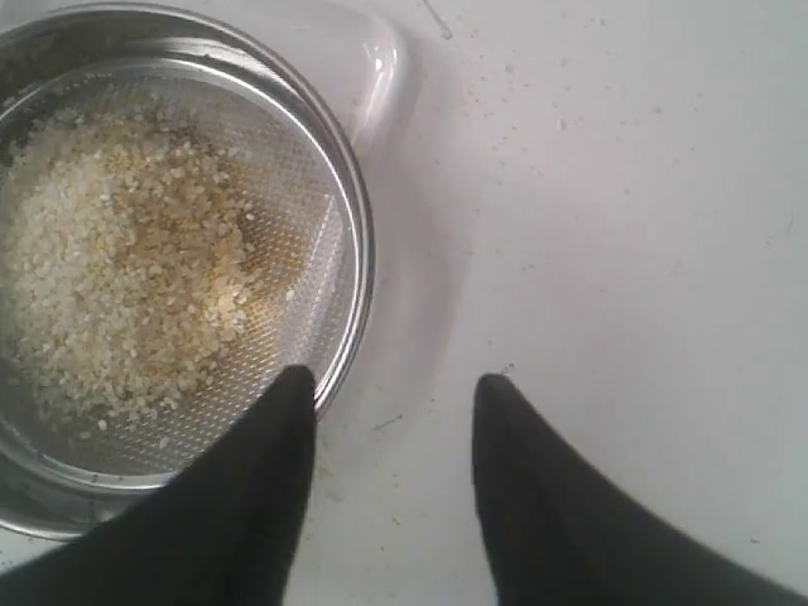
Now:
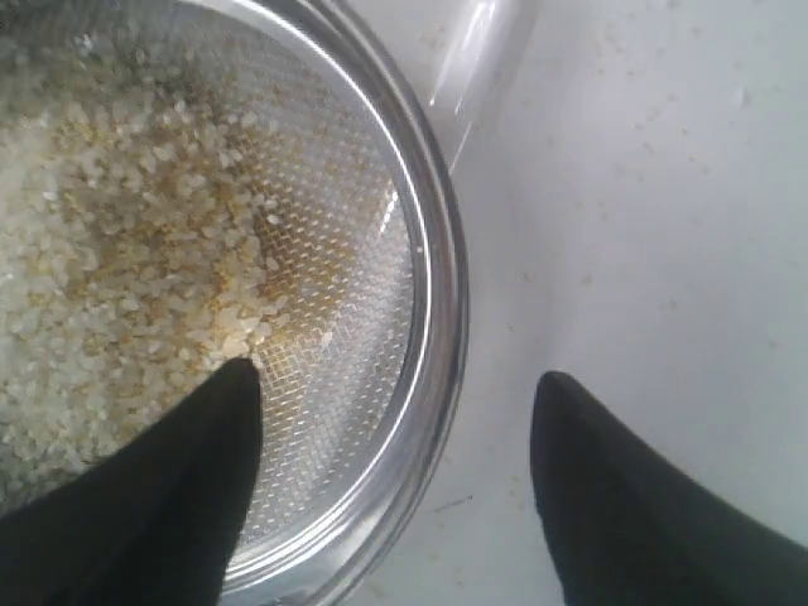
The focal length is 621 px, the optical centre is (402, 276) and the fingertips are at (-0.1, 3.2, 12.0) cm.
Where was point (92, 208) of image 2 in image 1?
[132, 205]
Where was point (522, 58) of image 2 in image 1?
[412, 108]
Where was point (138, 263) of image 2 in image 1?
[161, 242]
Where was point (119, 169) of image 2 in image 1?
[148, 183]
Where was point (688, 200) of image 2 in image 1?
[532, 195]
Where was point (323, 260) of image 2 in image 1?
[285, 246]
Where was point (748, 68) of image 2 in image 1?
[562, 107]
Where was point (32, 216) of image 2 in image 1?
[93, 210]
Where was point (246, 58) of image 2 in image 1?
[231, 114]
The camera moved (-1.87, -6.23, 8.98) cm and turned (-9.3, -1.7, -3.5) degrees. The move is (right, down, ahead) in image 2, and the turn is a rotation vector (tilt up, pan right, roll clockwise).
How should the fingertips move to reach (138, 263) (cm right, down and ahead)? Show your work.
Match in image 1: (161, 242)
Lens distortion: small
With the camera's turn undone = (161, 242) rotated by (9.3, 1.7, 3.5) degrees = (182, 126)
Shift in y = 126 - 263 = -137 px
Pixels from centre = 126 - 276 = -150 px
Depth = (focal length * move down - pixels from centre * move ahead) / shift = (621 * (-6.23) - (-150) * 8.98) / (-137) = (-3868.83 - (-1347)) / (-137) = -2521.83 / (-137) = 18.4 cm
Right of the camera = (x - centre x) * depth / focal length = (138 - 402) * 18.4 / 621 = -7.8 cm
Down from the camera = (y - centre y) * depth / focal length = (263 - 276) * 18.4 / 621 = -0.4 cm
From the fingertips = (right, down, depth) - fingertips = (-7.8, -0.4, 18.4) - (-0.1, 3.2, 12.0) = (-7.7, -3.6, 6.4) cm
Would closing now pinch that exact spot? no
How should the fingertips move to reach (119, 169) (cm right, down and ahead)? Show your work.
Match in image 1: (148, 183)
Lens distortion: small
With the camera's turn undone = (148, 183) rotated by (9.3, 1.7, 3.5) degrees = (169, 63)
Shift in y = 63 - 169 = -106 px
Pixels from centre = 63 - 276 = -213 px
Depth = (focal length * move down - pixels from centre * move ahead) / shift = (621 * (-6.23) - (-213) * 8.98) / (-106) = (-3868.83 - (-1912.74)) / (-106) = -1956.09 / (-106) = 18.5 cm
Right of the camera = (x - centre x) * depth / focal length = (119 - 402) * 18.5 / 621 = -8.4 cm
Down from the camera = (y - centre y) * depth / focal length = (169 - 276) * 18.5 / 621 = -3.2 cm
From the fingertips = (right, down, depth) - fingertips = (-8.4, -3.2, 18.5) - (-0.1, 3.2, 12.0) = (-8.3, -6.4, 6.5) cm
Would closing now pinch that exact spot? no
